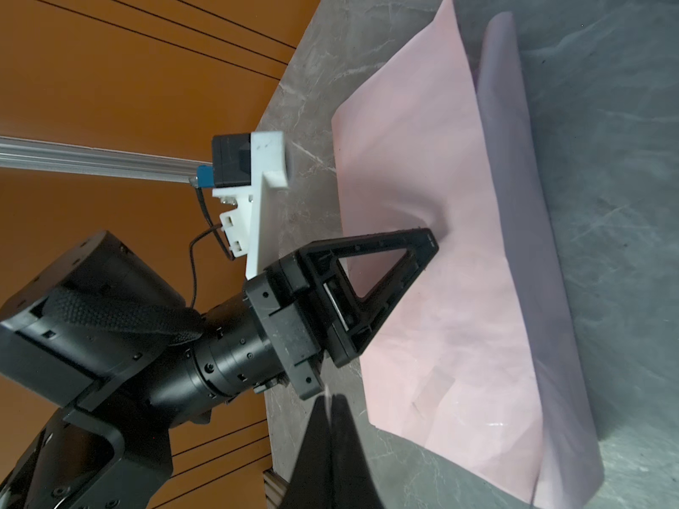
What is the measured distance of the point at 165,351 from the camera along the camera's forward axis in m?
0.17

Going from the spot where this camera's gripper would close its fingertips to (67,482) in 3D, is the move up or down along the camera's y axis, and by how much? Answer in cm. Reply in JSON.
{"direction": "down", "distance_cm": 6.3}

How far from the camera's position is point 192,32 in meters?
0.44

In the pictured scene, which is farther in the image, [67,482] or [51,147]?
[51,147]

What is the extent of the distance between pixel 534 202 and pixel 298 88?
423 millimetres

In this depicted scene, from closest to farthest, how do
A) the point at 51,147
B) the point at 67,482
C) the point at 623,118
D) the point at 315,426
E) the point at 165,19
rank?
the point at 315,426 → the point at 67,482 → the point at 623,118 → the point at 165,19 → the point at 51,147

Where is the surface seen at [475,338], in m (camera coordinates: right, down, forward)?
(0.078, 0.045, 0.169)

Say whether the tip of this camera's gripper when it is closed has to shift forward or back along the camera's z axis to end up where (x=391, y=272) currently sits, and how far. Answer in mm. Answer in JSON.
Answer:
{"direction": "forward", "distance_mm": 86}

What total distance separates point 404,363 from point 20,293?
22.9 cm

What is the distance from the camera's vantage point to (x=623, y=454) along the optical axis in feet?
0.59

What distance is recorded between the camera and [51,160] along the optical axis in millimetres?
587

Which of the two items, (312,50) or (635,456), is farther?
(312,50)

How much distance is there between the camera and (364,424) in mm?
377

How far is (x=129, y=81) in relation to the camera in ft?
1.62

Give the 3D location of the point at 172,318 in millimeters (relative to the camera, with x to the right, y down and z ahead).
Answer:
(-90, 32, 151)

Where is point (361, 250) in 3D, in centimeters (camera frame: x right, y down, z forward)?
(1.2, -0.2, 16.7)

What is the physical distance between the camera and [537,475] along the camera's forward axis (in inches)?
5.62

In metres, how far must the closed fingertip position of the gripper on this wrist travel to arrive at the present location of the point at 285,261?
0.07

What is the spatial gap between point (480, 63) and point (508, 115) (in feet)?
0.11

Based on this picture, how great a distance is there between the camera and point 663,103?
0.523 feet

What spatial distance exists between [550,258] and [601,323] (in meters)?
0.05

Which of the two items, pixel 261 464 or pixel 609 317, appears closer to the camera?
pixel 609 317

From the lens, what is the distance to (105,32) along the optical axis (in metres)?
0.41

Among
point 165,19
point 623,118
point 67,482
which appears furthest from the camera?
point 165,19

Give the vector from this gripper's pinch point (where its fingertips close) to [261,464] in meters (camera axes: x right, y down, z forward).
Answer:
(-0.183, 0.417, 0.588)

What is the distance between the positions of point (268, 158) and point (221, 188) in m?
0.03

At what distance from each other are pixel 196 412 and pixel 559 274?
9.83 inches
